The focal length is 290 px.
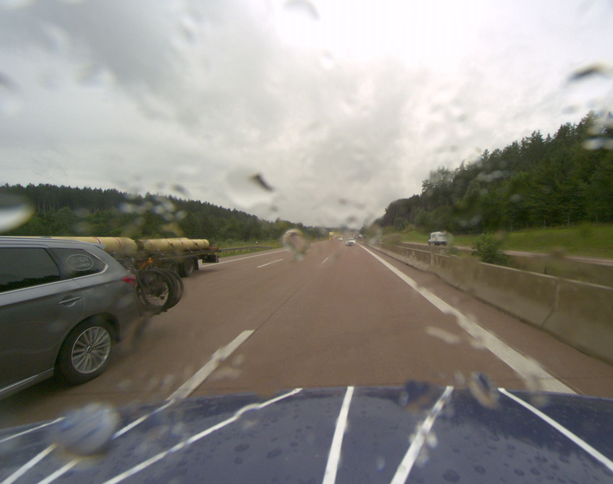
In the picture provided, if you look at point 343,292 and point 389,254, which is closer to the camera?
point 343,292

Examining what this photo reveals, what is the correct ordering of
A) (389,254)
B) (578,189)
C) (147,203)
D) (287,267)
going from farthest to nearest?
1. (147,203)
2. (578,189)
3. (389,254)
4. (287,267)

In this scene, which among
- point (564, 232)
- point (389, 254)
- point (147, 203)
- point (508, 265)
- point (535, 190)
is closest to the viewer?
point (508, 265)

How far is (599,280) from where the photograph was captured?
5220 mm

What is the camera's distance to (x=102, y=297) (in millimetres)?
3949

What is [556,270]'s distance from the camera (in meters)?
6.57

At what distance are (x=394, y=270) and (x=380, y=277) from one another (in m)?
2.25

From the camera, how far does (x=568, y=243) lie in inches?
1221

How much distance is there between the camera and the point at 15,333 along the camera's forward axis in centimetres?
307

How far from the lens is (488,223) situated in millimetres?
66007

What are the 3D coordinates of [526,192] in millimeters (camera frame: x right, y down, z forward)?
(42982, -9680, 51048)

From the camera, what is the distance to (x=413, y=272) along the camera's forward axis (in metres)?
12.0

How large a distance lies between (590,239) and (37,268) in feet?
142

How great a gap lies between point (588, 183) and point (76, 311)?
49610mm

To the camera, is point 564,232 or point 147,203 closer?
point 564,232

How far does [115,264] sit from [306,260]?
58.1ft

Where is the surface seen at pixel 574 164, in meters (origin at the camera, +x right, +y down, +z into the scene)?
(46.27, -13.31, 43.84)

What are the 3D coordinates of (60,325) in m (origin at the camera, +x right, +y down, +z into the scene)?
(-2.45, 0.85, 3.46)

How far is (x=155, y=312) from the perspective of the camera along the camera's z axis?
5712mm

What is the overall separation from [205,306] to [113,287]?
3.96 metres

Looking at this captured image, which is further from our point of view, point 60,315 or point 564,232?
point 564,232

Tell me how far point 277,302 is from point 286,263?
39.8ft

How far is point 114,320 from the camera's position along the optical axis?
4101mm
